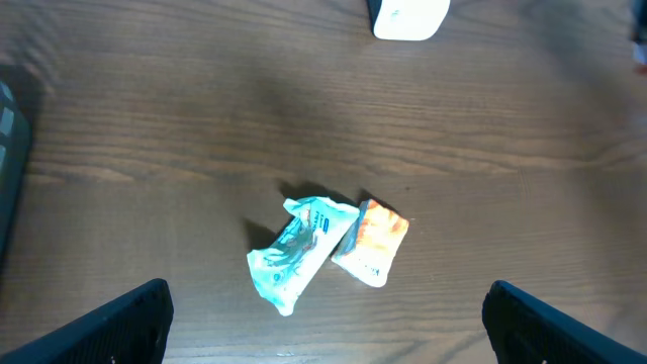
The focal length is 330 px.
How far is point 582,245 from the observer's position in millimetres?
415

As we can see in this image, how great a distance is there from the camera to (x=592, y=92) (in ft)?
1.616

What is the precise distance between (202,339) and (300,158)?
20.1 cm

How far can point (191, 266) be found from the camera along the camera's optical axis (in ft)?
1.024

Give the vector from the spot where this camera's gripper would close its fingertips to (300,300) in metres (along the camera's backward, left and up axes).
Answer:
(-0.230, 0.025, -0.084)

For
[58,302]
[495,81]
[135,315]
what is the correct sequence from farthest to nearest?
[495,81], [58,302], [135,315]

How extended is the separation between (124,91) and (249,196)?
17.2 cm

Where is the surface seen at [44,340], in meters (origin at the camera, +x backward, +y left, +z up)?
(-0.062, 0.053, -0.030)

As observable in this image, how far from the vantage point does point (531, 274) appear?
15.29 inches

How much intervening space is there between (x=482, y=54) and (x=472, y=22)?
53mm

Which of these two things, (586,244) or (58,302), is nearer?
(58,302)

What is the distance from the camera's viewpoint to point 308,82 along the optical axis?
39.2 centimetres

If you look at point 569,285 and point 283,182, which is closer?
point 283,182

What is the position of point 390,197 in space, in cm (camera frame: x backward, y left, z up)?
(-37.6, -7.3, -1.7)

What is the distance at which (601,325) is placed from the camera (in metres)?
0.391

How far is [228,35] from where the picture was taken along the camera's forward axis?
0.385m

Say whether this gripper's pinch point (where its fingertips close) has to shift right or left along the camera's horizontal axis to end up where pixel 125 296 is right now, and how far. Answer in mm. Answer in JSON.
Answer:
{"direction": "left", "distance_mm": 49}

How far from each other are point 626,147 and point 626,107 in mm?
70

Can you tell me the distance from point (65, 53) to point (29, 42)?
3.3 cm

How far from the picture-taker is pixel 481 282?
372 mm

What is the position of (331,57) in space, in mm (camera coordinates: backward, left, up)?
(-408, -5, 156)

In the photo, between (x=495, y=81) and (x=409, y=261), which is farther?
(x=495, y=81)

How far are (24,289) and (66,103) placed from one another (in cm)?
17.7

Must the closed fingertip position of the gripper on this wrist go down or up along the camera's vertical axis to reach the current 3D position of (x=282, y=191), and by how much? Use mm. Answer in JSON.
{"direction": "up", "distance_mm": 24}

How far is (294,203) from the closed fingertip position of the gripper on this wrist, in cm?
21.8

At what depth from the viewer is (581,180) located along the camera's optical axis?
0.443 meters

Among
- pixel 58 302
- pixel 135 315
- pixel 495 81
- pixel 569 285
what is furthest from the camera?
pixel 495 81
